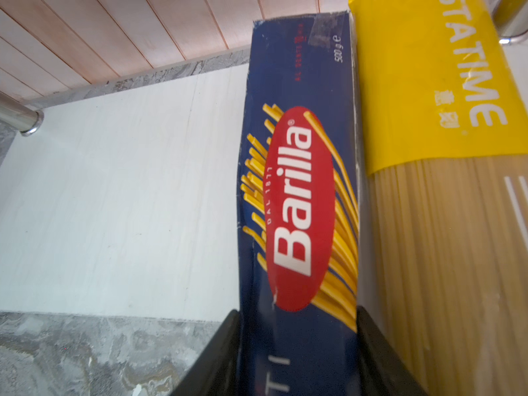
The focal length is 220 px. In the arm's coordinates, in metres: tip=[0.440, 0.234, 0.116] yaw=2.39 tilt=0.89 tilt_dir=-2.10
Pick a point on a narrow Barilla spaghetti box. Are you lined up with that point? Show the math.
Narrow Barilla spaghetti box: pixel (299, 171)
Where the gripper would land if it went straight down: (289, 320)
Error right in the picture ≈ 0.011 m
Error up in the picture ≈ 0.053 m
Picture right, in the arm's axes = (cos(yaw), sin(yaw)) = (cos(2.39), sin(2.39)) = (-0.731, 0.683)
Picture up, in the arm's axes = (-sin(yaw), cos(yaw)) = (-0.683, -0.731)
Move = error right · picture right + error up · picture up = 0.011 · (-0.731, 0.683) + 0.053 · (-0.683, -0.731) = (-0.044, -0.031) m
Goal = tip + move = (0.440, 0.234) + (-0.044, -0.031) = (0.396, 0.203) m
Distance to move = √((-0.044)² + (-0.031)²) = 0.054 m
Lined up (within 0.02 m)? 0.054 ≥ 0.02, so no
